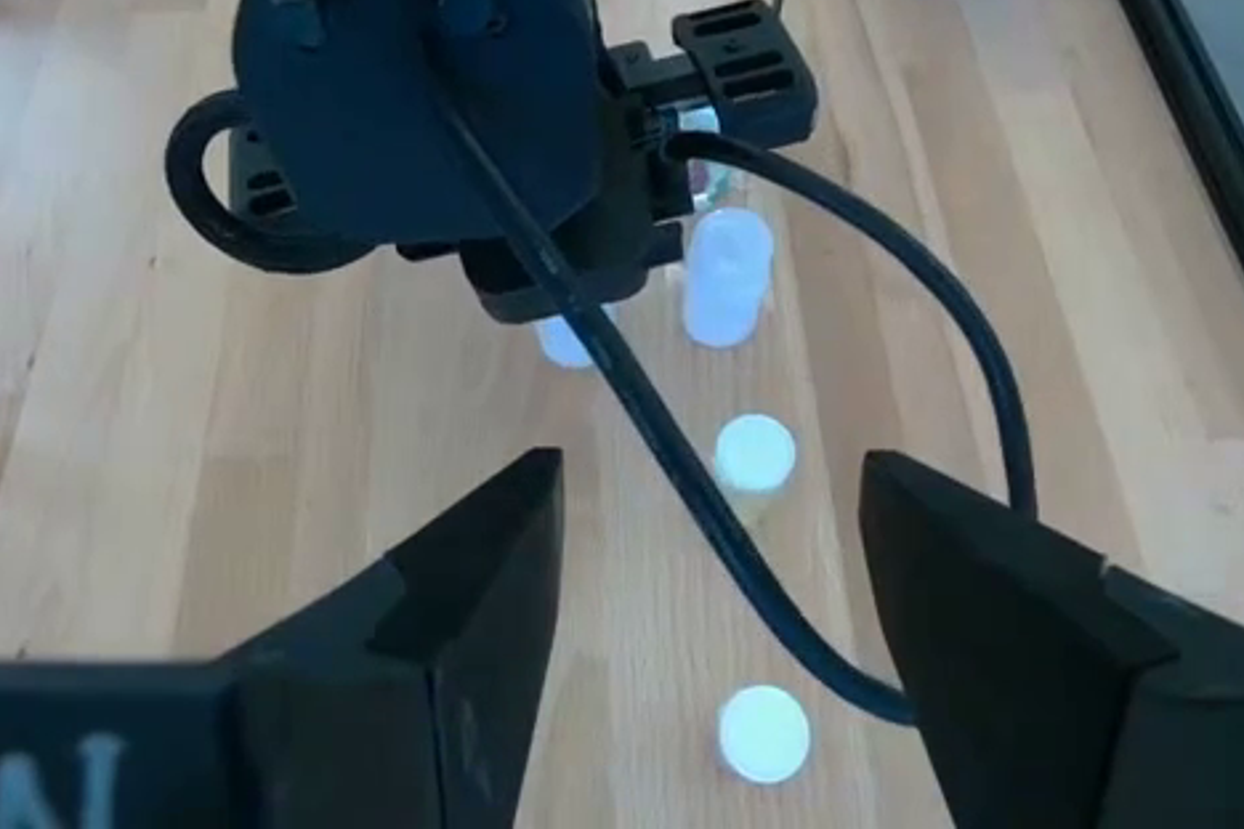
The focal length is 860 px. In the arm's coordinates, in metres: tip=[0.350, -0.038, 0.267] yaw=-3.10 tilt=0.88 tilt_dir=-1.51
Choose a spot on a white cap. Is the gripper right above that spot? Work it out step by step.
White cap: at (764, 721)
Where the gripper would land: (676, 715)
Gap right in the picture ≈ 0.024 m
Gap up in the picture ≈ -0.009 m
Picture right, in the arm's axes = (cos(yaw), sin(yaw)) = (cos(-3.10), sin(-3.10)) = (-0.999, -0.042)
Picture up, in the arm's axes = (-sin(yaw), cos(yaw)) = (0.042, -0.999)
Move = gap right × picture right + gap up × picture up = 0.024 × (-0.999, -0.042) + (-0.009) × (0.042, -0.999) = (-0.024, 0.008) m
Goal = tip + move = (0.350, -0.038) + (-0.024, 0.008) = (0.326, -0.030) m
Distance to move = √((-0.024)² + 0.008²) = 0.025 m
Lined up (within 0.02 m)? 0.025 ≥ 0.02, so no
